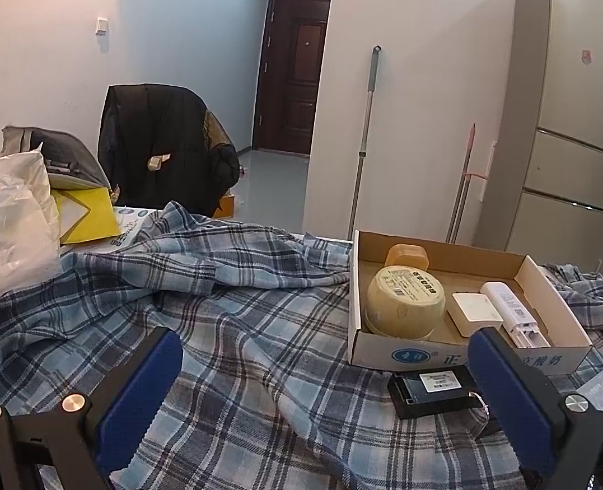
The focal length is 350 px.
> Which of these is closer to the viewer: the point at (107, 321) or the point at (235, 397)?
The point at (235, 397)
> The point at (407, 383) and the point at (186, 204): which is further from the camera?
The point at (186, 204)
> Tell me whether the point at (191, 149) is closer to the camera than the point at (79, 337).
No
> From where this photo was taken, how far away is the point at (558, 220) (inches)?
44.3 inches
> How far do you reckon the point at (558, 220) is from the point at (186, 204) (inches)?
62.2 inches
